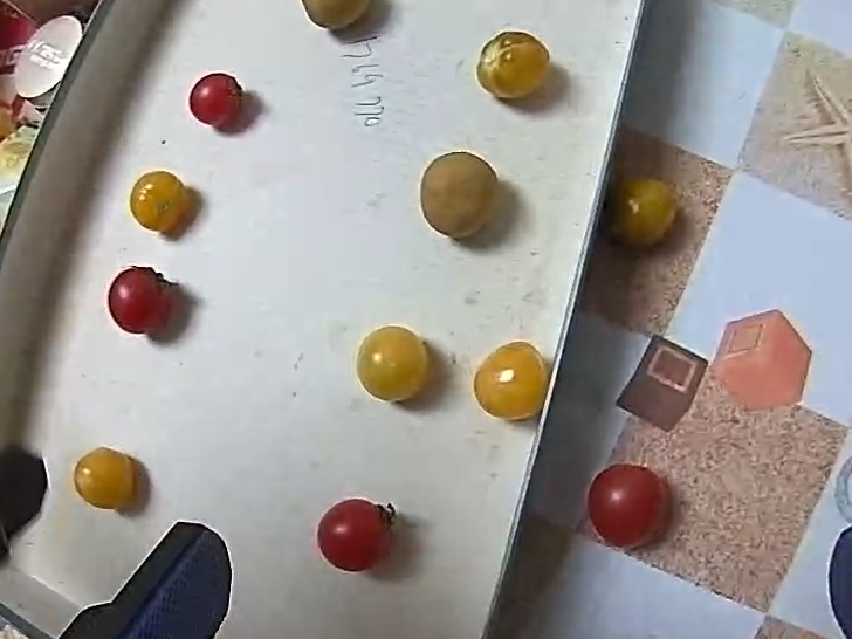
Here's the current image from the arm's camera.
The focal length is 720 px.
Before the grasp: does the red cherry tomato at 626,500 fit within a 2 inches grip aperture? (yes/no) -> Yes.
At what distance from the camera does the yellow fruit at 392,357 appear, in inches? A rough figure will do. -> 8 inches.
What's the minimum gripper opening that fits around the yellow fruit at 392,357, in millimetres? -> 21 millimetres.
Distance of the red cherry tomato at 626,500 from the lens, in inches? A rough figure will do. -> 8 inches.
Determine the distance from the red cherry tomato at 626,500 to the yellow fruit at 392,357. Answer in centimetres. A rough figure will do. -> 8 centimetres.
